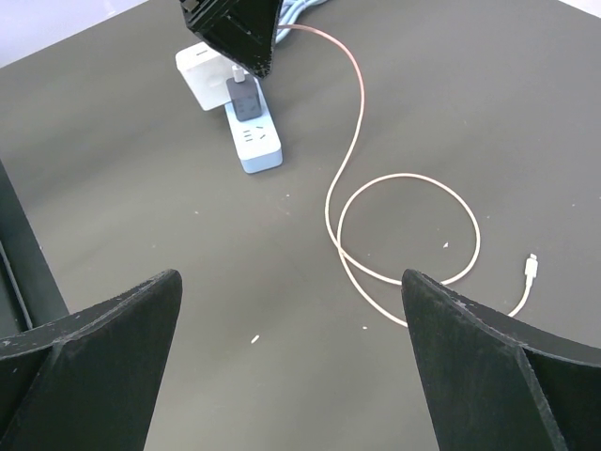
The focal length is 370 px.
Along the approach axis, how far is the strip at (254, 141) ahead of the jaws?
A. 45.3 cm B. 22.5 cm
Answer: B. 22.5 cm
Which way, and how far, should the hand shift sideways to be centered on the strip at (254, 141)?
A. right 4.1 cm B. left 4.1 cm
Answer: B. left 4.1 cm
